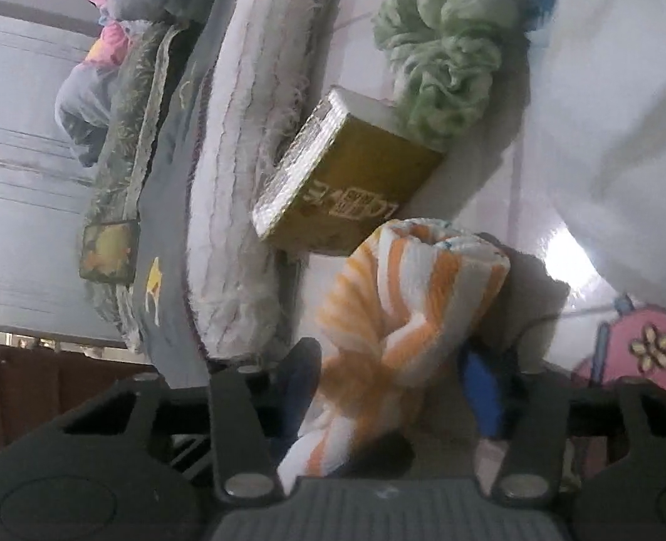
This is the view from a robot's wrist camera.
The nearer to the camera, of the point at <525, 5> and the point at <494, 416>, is the point at <494, 416>.
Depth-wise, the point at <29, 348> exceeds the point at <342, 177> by 200.6 centimeters.
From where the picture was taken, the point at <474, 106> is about 16.6 centimeters away.
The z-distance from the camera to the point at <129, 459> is 6.3 centimeters.
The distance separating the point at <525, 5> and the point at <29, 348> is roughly 275.8 centimeters.
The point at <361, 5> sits 27.2 centimeters from the camera.
